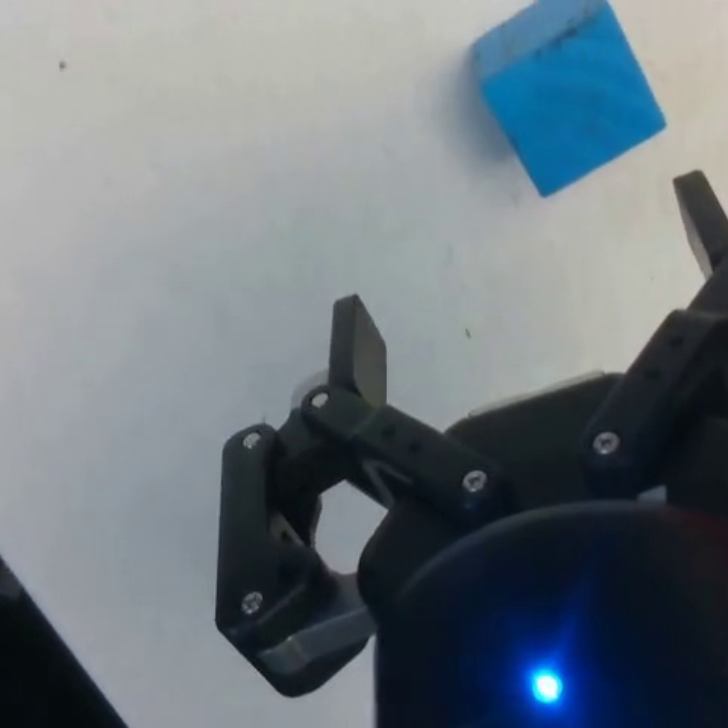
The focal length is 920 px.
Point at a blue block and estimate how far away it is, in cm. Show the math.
Pixel: (566, 91)
Edges: (500, 123), (630, 48)
Size in pixels = sqrt((630 - 500)**2 + (123 - 48)**2) = 150 px
Actual size ~ 4.8 cm
Depth = focal length * actual size / size in pixels = 920 * 4.8 / 150 = 29.4 cm
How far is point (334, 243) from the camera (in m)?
0.41
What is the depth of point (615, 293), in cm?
41.3
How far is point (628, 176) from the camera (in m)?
0.38
